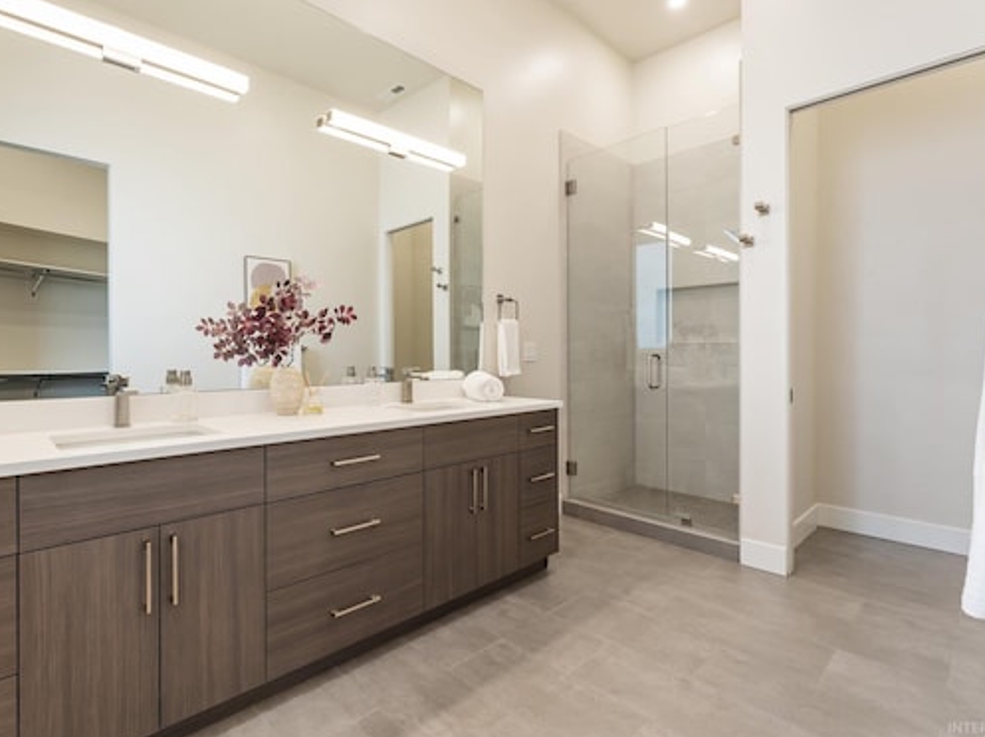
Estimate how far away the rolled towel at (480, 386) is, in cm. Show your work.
Edges: (461, 386), (504, 386)
Actual size ≈ 23.3 cm
Apparent size = 504 - 461 = 43 px
Focal length ≈ 520 px
Distance = focal length * actual size / apparent size = 520 * 23.3 / 43 = 281.8 cm
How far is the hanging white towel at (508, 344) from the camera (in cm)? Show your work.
Edges: (507, 318), (509, 377)
Actual size ≈ 36.1 cm
Apparent size = sqrt((509 - 507)^2 + (377 - 318)^2) = 59 px
Distance = focal length * actual size / apparent size = 520 * 36.1 / 59 = 318.2 cm
